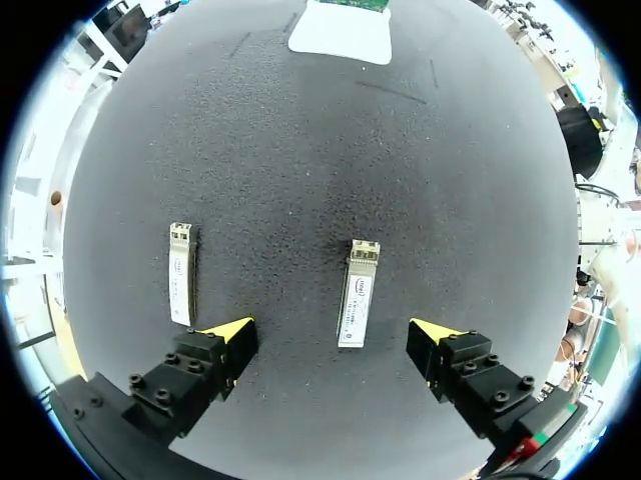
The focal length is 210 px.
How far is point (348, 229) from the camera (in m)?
0.110
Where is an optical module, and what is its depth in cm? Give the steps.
Position in the image: (358, 292)
Edges: (344, 292), (371, 297)
Apparent size = √((371 - 344)² + (297 - 292)²) = 27 px
Real size ≈ 1.4 cm
Depth = focal length · real size / apparent size = 210 · 1.4 / 27 = 10.9 cm
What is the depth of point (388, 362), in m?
0.112
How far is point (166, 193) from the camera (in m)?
0.097
